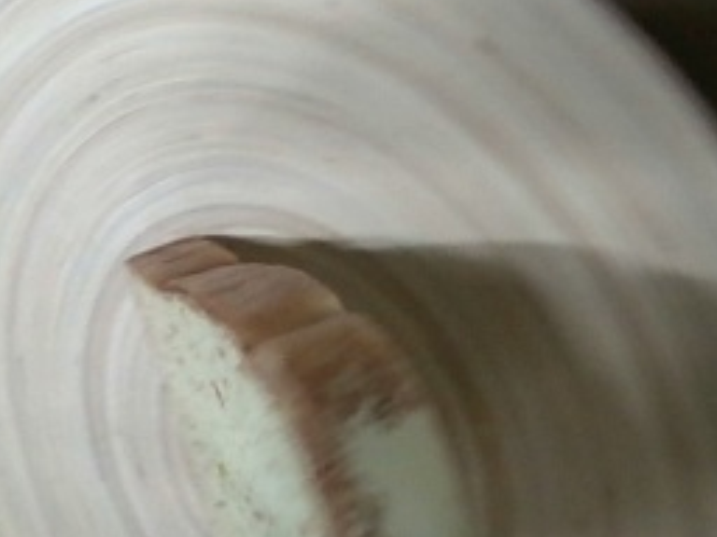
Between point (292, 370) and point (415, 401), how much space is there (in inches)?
0.71

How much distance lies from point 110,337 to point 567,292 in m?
0.139

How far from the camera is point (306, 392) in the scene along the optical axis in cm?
15.2

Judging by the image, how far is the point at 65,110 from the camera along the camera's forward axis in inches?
10.68

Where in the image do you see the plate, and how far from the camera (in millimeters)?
(219, 40), 236 millimeters

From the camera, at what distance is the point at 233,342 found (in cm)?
16.9

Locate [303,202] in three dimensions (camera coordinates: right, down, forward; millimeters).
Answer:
(-12, -15, 245)

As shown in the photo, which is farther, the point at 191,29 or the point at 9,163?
the point at 9,163

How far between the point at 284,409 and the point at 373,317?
9.3 cm

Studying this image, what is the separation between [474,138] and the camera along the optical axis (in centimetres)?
20.9

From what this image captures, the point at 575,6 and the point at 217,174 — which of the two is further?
the point at 217,174

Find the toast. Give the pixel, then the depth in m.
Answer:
(320,485), 0.150 m

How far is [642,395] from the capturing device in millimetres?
208

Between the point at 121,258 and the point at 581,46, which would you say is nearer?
the point at 581,46

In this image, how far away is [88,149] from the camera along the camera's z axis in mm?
275

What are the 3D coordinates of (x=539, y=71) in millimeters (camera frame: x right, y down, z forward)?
(33, -36, 194)

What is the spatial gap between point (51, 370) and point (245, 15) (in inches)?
5.18

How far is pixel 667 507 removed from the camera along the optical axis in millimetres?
211

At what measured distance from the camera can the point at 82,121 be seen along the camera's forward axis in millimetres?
271
